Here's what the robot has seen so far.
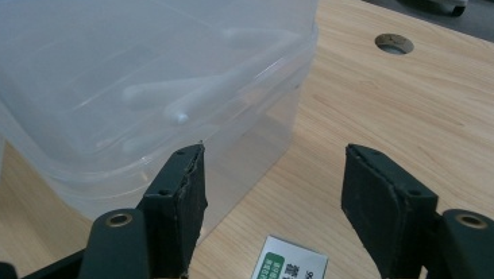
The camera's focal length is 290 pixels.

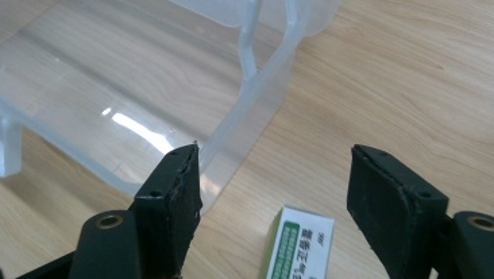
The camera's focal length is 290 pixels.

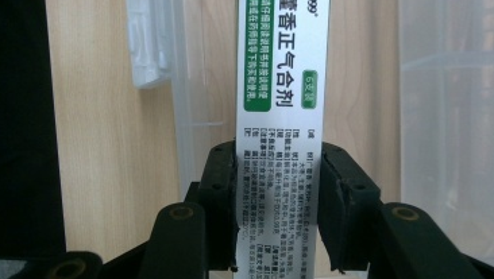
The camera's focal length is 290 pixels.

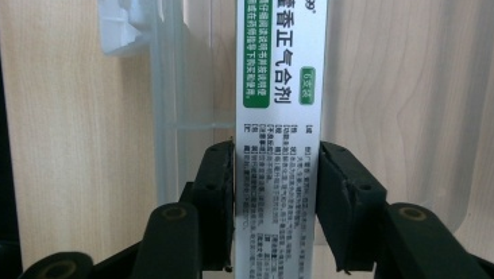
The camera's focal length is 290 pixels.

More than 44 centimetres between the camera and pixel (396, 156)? no
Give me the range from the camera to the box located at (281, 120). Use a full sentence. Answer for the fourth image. The camera depth at the box located at (281, 120) is 8.8 centimetres.
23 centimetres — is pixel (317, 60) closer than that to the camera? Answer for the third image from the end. no
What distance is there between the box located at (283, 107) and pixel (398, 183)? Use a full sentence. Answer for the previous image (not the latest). From the box located at (283, 107) to pixel (398, 183) it is 21.6 centimetres.
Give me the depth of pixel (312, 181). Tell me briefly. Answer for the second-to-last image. Pixel (312, 181) lies at roughly 9.6 centimetres from the camera.
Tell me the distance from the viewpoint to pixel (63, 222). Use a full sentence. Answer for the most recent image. The estimated depth of pixel (63, 222) from the camera is 19.8 centimetres.
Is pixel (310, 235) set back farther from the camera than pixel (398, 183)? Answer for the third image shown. no
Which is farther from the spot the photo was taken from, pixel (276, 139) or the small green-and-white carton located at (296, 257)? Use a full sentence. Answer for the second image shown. Of pixel (276, 139) and the small green-and-white carton located at (296, 257), the one farther from the camera is pixel (276, 139).
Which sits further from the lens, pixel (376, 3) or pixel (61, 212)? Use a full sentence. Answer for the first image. Between pixel (61, 212) and pixel (376, 3), the one lying at greater depth is pixel (376, 3).
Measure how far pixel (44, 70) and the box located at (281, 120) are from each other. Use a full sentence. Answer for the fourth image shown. Pixel (44, 70) and the box located at (281, 120) sit about 16.9 centimetres from each other.
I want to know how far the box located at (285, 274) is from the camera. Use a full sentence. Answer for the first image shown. Relative to the camera, the box located at (285, 274) sits at a depth of 11.7 centimetres.
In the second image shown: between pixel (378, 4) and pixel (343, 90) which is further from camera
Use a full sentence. Of pixel (378, 4) and pixel (343, 90), the camera is farther from pixel (378, 4).
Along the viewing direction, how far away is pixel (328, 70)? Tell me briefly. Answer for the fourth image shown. The picture puts pixel (328, 70) at a depth of 18.5 centimetres.
